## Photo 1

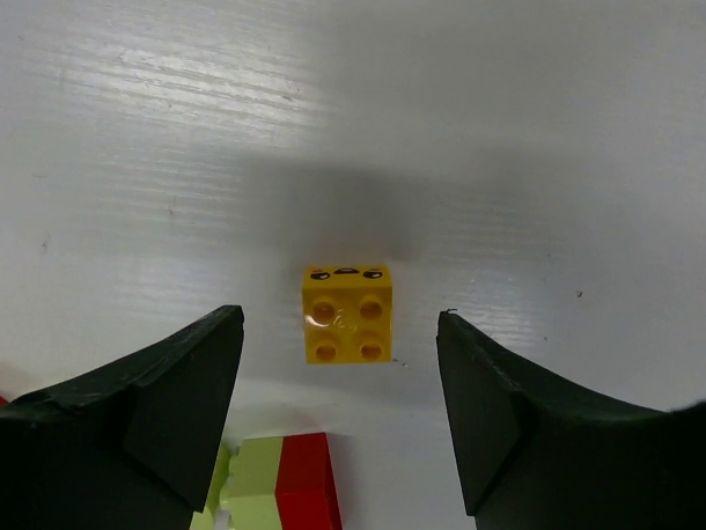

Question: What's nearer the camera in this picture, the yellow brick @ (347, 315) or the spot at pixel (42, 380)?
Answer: the yellow brick @ (347, 315)

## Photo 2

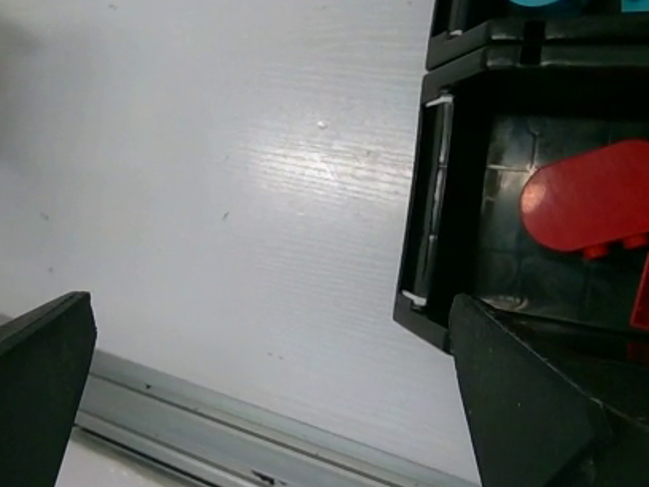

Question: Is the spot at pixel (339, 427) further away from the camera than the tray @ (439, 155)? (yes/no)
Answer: yes

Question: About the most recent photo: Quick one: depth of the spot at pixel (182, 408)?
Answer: 40.8 cm

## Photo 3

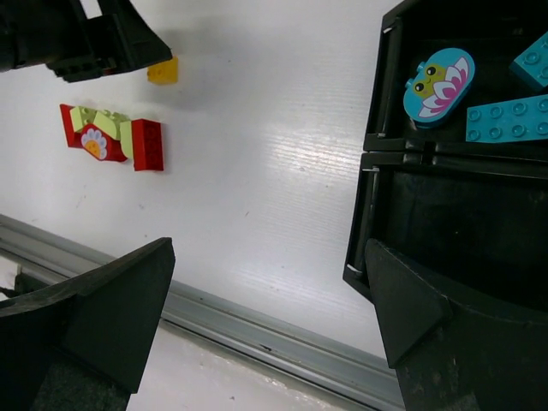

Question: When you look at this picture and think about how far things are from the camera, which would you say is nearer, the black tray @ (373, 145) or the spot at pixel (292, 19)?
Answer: the black tray @ (373, 145)

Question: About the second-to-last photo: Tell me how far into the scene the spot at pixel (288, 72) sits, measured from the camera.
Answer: 36.5 cm

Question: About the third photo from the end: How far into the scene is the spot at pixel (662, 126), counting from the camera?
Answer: 15.9 cm

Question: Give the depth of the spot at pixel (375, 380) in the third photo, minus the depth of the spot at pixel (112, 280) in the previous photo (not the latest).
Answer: -8.0 cm

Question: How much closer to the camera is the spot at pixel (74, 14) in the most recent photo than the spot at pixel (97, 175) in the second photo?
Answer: 14.6 cm

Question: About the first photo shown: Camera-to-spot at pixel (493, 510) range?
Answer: 8.5 cm

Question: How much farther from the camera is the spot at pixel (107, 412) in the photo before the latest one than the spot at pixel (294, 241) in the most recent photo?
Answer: 7.3 cm

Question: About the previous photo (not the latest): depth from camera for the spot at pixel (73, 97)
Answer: 44.3 cm

